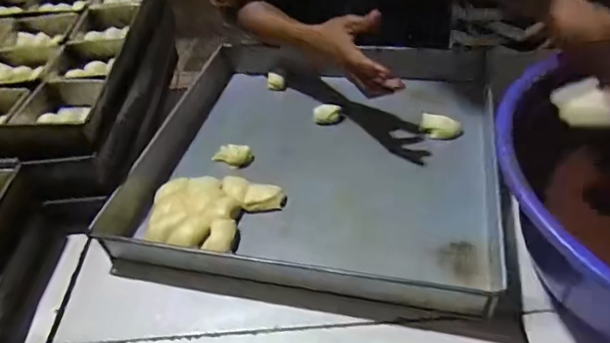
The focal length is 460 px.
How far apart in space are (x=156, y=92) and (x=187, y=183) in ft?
0.60

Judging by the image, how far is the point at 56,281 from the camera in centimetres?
57.0

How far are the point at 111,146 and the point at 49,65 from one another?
175mm

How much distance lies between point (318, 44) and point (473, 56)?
0.881ft

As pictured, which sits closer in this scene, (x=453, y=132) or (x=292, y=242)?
(x=292, y=242)

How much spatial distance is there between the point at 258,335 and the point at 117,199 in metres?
0.26

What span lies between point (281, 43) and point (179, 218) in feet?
1.24

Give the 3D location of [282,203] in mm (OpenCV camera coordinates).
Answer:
(-30, 42, 619)

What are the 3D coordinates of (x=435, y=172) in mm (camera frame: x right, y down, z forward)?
(179, 1, 635)

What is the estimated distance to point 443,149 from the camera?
663 mm

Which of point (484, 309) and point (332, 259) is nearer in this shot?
point (484, 309)

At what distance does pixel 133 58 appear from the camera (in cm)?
68.0

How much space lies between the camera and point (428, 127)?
27.85 inches

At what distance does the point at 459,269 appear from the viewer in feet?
1.71

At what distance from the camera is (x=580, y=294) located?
46.2cm

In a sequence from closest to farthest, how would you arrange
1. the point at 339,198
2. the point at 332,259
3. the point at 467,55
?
1. the point at 332,259
2. the point at 339,198
3. the point at 467,55

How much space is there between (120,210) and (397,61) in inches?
19.35

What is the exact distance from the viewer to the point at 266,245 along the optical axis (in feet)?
1.94

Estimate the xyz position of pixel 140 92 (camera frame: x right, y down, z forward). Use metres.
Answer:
(-0.247, -0.119, 0.695)

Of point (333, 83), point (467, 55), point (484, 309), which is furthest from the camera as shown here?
point (333, 83)

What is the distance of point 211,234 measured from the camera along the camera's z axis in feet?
1.90

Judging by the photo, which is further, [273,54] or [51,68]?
[273,54]

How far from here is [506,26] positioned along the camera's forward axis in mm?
725
